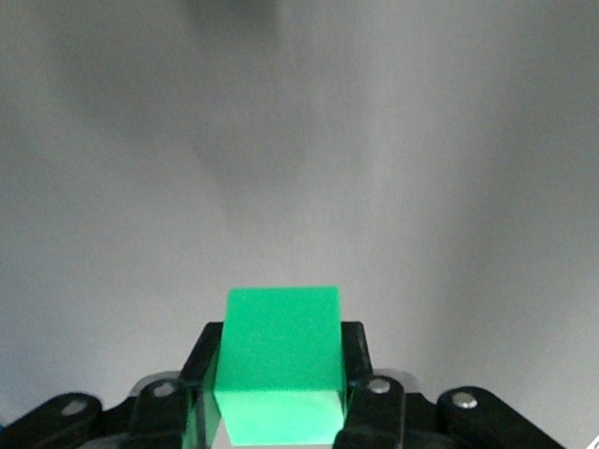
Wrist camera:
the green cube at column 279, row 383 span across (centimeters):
3.4
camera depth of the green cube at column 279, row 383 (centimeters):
13.1
